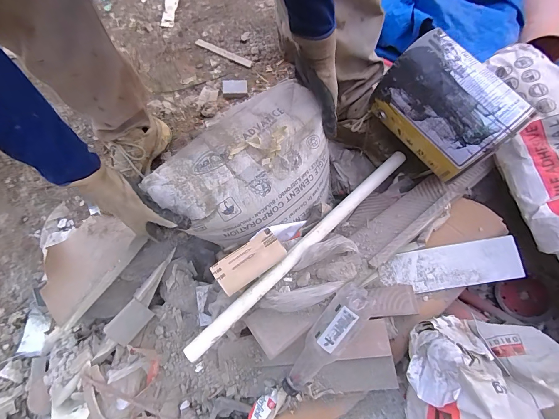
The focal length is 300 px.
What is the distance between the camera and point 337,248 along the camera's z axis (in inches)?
19.58

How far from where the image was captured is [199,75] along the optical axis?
0.961 metres

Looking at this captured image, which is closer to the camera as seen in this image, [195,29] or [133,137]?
[133,137]

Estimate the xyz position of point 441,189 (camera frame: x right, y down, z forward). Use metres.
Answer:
(0.312, -0.038, 0.575)

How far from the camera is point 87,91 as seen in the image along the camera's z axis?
586mm

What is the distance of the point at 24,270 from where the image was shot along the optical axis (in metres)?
0.724

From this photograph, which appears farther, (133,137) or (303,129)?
(133,137)

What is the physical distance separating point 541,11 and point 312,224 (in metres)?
0.971

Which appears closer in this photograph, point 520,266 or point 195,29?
point 520,266

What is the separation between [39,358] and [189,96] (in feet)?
2.474

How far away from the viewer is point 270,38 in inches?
40.87

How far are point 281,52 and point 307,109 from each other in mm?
551

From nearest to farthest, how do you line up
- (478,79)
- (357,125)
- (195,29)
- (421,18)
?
1. (478,79)
2. (357,125)
3. (421,18)
4. (195,29)

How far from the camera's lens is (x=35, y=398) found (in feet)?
1.851

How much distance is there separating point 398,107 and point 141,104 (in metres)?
0.535

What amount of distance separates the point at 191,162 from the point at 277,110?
18.3 cm

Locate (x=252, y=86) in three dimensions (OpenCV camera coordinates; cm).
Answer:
(-8.5, -39.5, 95.9)

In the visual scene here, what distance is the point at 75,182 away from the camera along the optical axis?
0.386 metres

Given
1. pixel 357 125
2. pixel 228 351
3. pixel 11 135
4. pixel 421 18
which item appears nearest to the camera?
pixel 11 135

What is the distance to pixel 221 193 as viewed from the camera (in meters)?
0.483

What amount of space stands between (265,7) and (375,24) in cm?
77.5

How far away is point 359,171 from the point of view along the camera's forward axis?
682 mm

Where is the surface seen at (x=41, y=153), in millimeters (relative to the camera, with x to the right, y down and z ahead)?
(-271, -64, 344)
